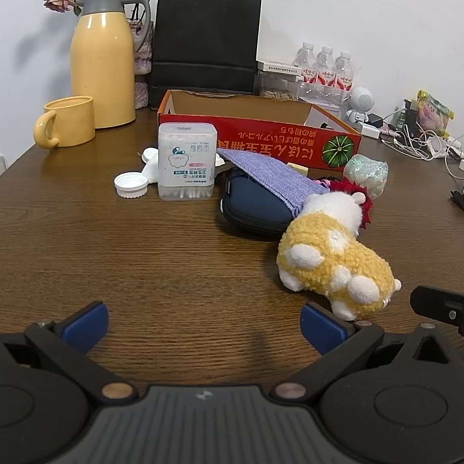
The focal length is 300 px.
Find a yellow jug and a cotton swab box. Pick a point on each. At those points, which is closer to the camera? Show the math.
Yellow jug: at (104, 56), depth ≈ 46.1 cm
Cotton swab box: at (188, 161), depth ≈ 30.6 cm
Depths: 30.6 < 46.1
Closer: cotton swab box
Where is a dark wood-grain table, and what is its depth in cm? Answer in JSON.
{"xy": [86, 250], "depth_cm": 25.7}
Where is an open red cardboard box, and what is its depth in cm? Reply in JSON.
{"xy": [260, 135], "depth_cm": 41.1}
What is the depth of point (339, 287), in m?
0.196
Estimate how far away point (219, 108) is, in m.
0.593
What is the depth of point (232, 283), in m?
0.238
